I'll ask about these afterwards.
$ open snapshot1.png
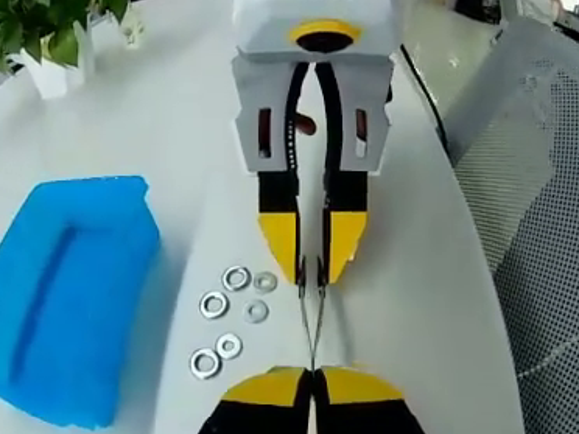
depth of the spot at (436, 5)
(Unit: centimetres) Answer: 417.8 centimetres
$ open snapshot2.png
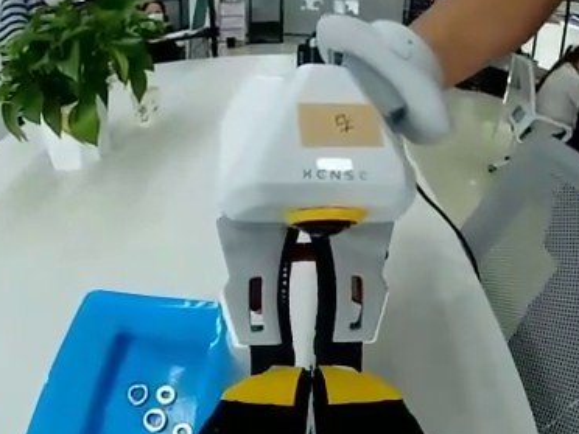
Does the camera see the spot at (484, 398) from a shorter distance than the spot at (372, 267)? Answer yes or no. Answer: no
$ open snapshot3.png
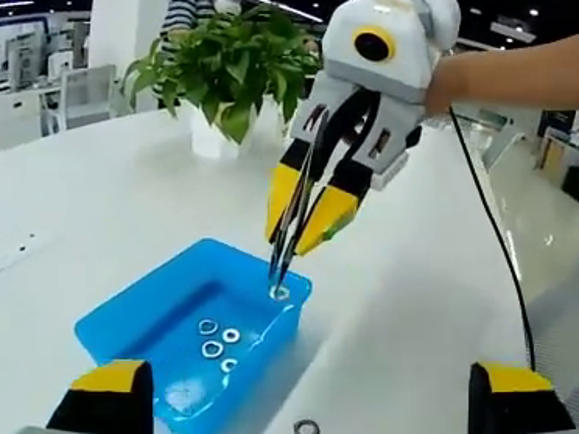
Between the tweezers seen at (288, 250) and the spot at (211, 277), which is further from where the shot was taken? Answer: the spot at (211, 277)
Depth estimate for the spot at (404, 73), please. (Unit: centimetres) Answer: 18.4 centimetres
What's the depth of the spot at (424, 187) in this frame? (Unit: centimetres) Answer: 69.0 centimetres
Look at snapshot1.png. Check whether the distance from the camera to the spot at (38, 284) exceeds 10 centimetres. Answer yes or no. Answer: yes
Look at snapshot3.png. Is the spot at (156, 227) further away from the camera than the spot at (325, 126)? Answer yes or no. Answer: yes
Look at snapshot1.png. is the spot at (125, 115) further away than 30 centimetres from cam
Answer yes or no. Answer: yes
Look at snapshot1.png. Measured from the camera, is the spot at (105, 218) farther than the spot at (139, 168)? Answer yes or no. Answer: no
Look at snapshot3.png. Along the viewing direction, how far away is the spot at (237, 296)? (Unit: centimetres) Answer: 31.9 centimetres
